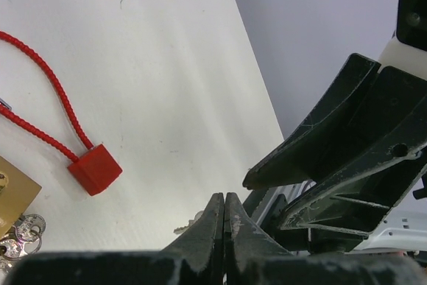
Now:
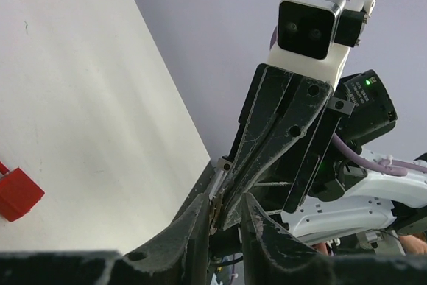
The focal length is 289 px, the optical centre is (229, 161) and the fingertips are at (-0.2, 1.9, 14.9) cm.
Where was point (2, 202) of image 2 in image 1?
[85, 176]
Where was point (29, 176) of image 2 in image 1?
[110, 153]
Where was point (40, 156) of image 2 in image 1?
[121, 133]
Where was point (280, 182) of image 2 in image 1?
[370, 202]
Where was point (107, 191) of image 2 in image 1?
[180, 173]
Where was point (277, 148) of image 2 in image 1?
[369, 165]
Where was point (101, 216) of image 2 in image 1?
[173, 198]
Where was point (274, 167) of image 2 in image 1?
[361, 184]
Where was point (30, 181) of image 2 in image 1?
[111, 158]
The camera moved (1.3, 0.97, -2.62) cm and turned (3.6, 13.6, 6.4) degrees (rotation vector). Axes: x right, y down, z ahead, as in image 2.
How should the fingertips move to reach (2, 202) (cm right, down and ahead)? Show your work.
Match in image 1: (85, 176)
Lens distortion: small
Corrected for the turn = (85, 176) rotated by (-3.6, -13.6, -6.4) degrees = (-11, 222)
Shift in y = 222 − 202 = 20 px
Pixels from centre = 222 − 161 = 61 px
Depth = (focal length × move down − pixels from centre × move ahead) ÷ shift = (289 × 0.97 − 61 × (-2.62)) ÷ 20 = (280.33 − (-159.82)) ÷ 20 = 440.15 ÷ 20 = 22.0 cm
Right of the camera ≈ -17.6 cm
Down from the camera ≈ 3.2 cm
Offset = (right, down, depth) − fingertips = (-17.6, 3.2, 22.0) − (-0.2, 1.9, 14.9) = (-17.4, 1.3, 7.1) cm
Would the fingertips close on that exact spot? no
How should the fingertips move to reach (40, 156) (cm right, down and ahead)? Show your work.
Match in image 1: (121, 133)
Lens distortion: small
Corrected for the turn = (121, 133) rotated by (-3.6, -13.6, -6.4) degrees = (32, 167)
Shift in y = 167 − 156 = 11 px
Pixels from centre = 167 − 161 = 6 px
Depth = (focal length × move down − pixels from centre × move ahead) ÷ shift = (289 × 0.97 − 6 × (-2.62)) ÷ 11 = (280.33 − (-15.72)) ÷ 11 = 296.05 ÷ 11 = 26.9 cm
Right of the camera ≈ -17.9 cm
Down from the camera ≈ -0.5 cm
Offset = (right, down, depth) − fingertips = (-17.9, -0.5, 26.9) − (-0.2, 1.9, 14.9) = (-17.7, -2.4, 12.0) cm
Would the fingertips close on that exact spot? no
